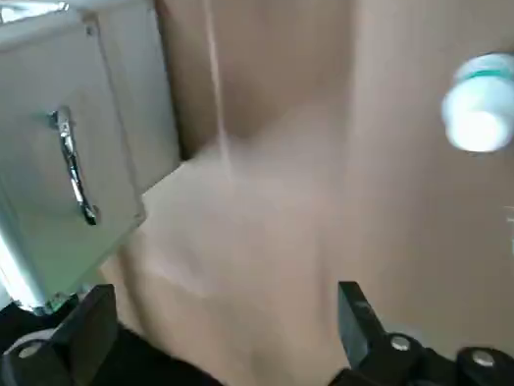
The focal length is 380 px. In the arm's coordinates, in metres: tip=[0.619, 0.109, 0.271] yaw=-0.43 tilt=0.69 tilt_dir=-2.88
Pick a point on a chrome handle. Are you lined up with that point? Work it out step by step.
Chrome handle: at (63, 120)
Going straight down, the gripper lands at: (397, 86)
Gap right in the image ≈ -0.244 m
Gap up in the image ≈ -0.022 m
Image right, in the arm's axes = (cos(yaw), sin(yaw)) = (cos(-0.43), sin(-0.43)) = (0.909, -0.417)
Image up, in the arm's axes = (-sin(yaw), cos(yaw)) = (0.417, 0.909)
Move = gap right × image right + gap up × image up = -0.244 × (0.909, -0.417) + (-0.022) × (0.417, 0.909) = (-0.231, 0.082) m
Goal = tip + move = (0.619, 0.109) + (-0.231, 0.082) = (0.388, 0.191) m
Length of the move = √((-0.231)² + 0.082²) = 0.245 m
Lined up (within 0.02 m)? 0.245 ≥ 0.02, so no
